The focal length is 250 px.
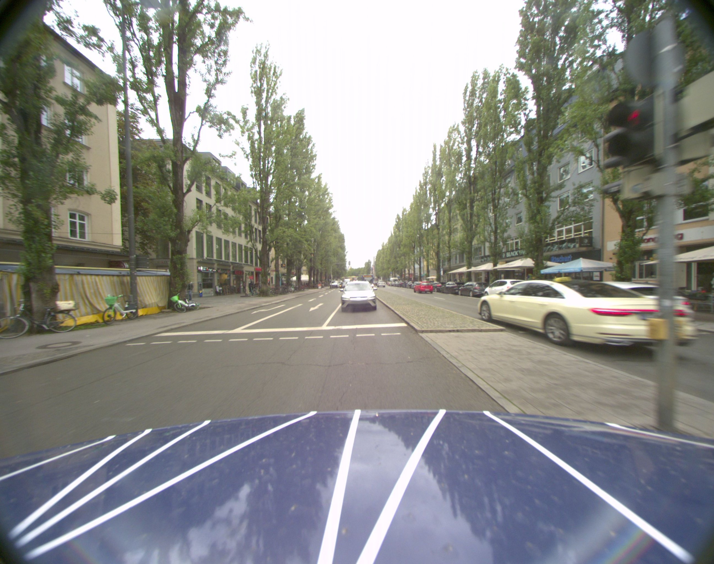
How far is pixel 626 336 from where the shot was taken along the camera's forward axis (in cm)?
423

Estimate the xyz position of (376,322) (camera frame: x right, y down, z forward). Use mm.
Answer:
(689, 1454, 9790)

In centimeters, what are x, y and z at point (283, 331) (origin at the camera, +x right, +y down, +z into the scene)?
(-261, 162, 868)

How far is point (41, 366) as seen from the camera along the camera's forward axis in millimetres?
5683

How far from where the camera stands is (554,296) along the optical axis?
19.8 feet

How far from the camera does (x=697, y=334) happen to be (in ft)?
12.3

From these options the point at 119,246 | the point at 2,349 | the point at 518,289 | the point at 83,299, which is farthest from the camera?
the point at 119,246

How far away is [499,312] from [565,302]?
2.31 metres

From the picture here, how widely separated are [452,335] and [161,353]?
299 inches

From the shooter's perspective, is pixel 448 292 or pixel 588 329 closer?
pixel 588 329

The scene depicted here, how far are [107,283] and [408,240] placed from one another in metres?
58.7

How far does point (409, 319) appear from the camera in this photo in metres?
9.47

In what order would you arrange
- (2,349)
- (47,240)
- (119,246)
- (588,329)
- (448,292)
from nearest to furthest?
(588,329) < (2,349) < (47,240) < (119,246) < (448,292)

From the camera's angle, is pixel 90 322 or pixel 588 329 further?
pixel 90 322

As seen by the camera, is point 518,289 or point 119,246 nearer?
point 518,289

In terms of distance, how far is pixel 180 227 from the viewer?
1443 centimetres

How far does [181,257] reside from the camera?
1446cm

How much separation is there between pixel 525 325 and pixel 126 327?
14.0 m

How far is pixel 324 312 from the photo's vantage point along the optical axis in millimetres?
13712

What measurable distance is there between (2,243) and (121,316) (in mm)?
6901

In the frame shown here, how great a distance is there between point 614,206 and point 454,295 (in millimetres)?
25721

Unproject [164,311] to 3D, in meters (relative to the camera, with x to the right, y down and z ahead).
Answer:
(-10.79, 1.50, 13.94)

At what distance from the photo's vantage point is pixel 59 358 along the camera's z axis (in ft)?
20.4
